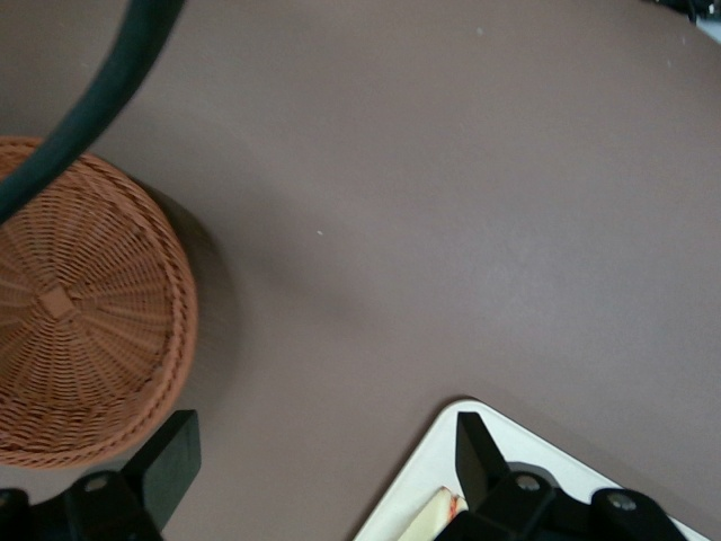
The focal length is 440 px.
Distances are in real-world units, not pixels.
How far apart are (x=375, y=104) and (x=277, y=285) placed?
0.636ft

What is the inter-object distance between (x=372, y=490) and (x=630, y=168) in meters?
0.405

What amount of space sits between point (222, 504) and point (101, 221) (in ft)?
1.013

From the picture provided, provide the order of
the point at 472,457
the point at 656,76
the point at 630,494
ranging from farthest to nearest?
the point at 656,76
the point at 472,457
the point at 630,494

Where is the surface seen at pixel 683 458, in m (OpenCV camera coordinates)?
(0.324, 0.184, 0.440)

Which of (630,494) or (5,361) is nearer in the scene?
(630,494)

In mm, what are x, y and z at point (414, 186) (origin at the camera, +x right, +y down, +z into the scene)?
(48, -85, 412)

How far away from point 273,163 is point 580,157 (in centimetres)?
28.8

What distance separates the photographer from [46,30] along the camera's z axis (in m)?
0.399

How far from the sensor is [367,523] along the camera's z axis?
0.451 m

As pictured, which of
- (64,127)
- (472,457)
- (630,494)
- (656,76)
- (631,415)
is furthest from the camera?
(631,415)

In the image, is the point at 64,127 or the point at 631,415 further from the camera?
the point at 631,415

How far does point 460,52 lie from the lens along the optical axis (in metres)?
0.396

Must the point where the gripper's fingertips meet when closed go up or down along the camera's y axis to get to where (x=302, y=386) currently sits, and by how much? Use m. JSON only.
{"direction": "down", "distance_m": 0.057}

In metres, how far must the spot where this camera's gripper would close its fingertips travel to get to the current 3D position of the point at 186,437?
0.051

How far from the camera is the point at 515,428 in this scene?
17.19 inches

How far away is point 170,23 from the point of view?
0.264m

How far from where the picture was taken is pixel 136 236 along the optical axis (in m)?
0.403

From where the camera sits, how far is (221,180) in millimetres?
413

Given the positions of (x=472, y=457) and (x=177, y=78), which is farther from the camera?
(x=177, y=78)

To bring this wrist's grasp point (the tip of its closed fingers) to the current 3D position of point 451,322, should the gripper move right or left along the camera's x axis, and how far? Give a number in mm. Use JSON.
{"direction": "right", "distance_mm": 98}

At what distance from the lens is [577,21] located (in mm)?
391

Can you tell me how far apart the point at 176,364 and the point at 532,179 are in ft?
1.193

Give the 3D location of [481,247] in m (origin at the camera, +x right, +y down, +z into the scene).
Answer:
(0.113, -0.028, 0.418)

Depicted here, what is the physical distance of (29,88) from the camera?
0.405m

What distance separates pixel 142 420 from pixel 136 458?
0.309 metres

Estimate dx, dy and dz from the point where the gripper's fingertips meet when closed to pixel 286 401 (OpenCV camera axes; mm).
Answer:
(-65, 74, 276)
